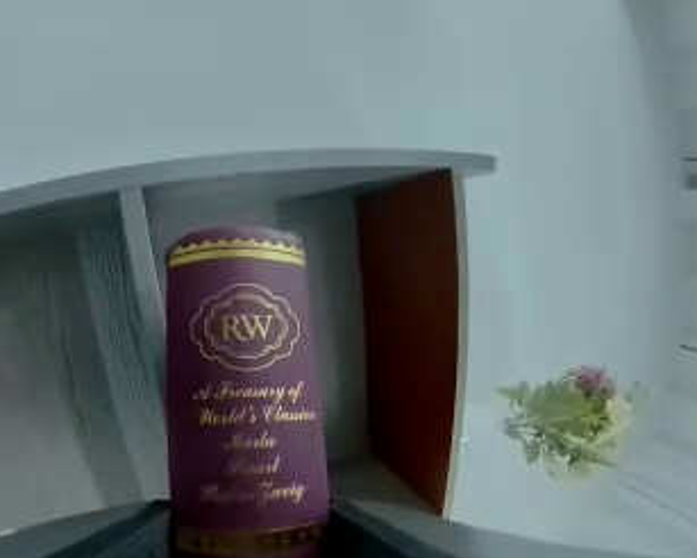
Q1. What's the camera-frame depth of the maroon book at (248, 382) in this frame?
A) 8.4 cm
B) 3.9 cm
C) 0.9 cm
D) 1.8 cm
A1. A

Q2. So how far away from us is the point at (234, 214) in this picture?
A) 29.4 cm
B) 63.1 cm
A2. A

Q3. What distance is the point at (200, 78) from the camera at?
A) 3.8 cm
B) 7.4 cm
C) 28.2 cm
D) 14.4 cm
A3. C

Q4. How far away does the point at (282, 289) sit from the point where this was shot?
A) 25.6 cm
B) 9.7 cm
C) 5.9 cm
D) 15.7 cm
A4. B

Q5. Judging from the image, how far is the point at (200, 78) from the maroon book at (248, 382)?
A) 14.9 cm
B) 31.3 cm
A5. B

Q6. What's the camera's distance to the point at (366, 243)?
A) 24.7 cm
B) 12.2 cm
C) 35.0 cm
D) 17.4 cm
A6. C

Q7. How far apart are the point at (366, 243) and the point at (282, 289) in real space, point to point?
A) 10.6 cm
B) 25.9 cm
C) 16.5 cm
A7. B

